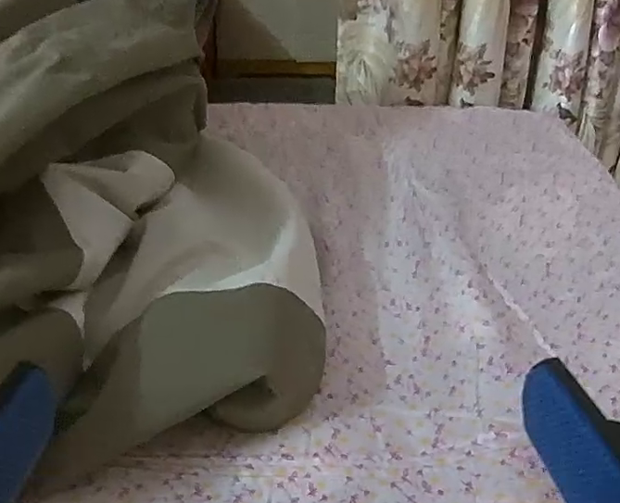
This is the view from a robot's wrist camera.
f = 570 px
Input: Looking at this photo, what's the depth of the jacket seen at x=26, y=181?
Output: 28.6 cm.
Input: From where this photo was taken, how far away is the spot at x=93, y=164?
Output: 35.6 cm.
Input: I'd like to know the distance between the jacket seen at x=26, y=181 and the spot at x=472, y=476.
Output: 28.2 cm.
Input: the camera and the spot at x=228, y=376 less than 12 cm apart? Yes or no?
Output: No.
Input: How far apart are the spot at x=588, y=363 and the spot at x=272, y=379 in real space, point to point?
Output: 19.9 cm.
Input: Find the real distance, not the image one, between the spot at x=228, y=376 and the spot at x=79, y=274.
Output: 10.2 cm.
Input: How far away does the spot at x=588, y=363 sit from the point where this was shot?
Output: 32.1 cm.
Input: State how much farther from the camera the spot at x=79, y=274 is than the spot at x=61, y=383.
Output: 3.9 cm.
